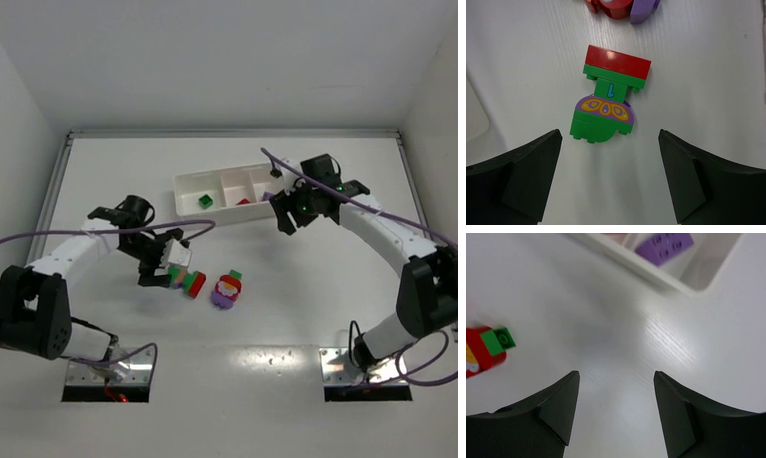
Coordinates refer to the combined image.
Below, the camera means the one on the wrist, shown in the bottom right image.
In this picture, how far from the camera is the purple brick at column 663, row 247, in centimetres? 20.0 cm
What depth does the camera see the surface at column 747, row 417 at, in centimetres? 4.3 cm
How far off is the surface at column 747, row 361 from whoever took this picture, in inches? 10.6 in
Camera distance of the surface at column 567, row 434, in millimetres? 112 mm
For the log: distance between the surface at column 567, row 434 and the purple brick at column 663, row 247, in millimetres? 201 mm
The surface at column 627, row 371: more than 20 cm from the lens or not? Yes
